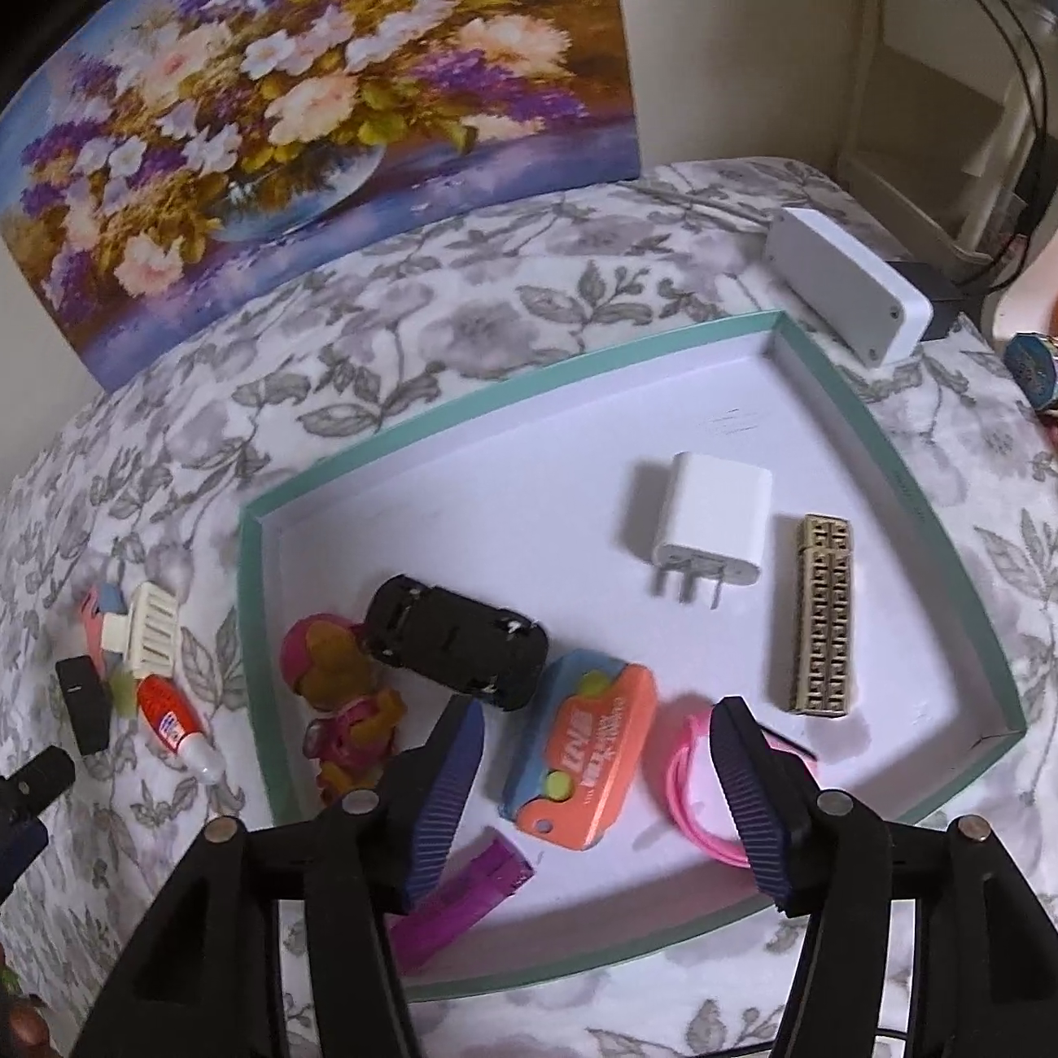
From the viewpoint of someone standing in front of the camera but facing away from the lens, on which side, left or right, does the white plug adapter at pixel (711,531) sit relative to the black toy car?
right
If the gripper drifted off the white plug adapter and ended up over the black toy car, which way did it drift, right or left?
left
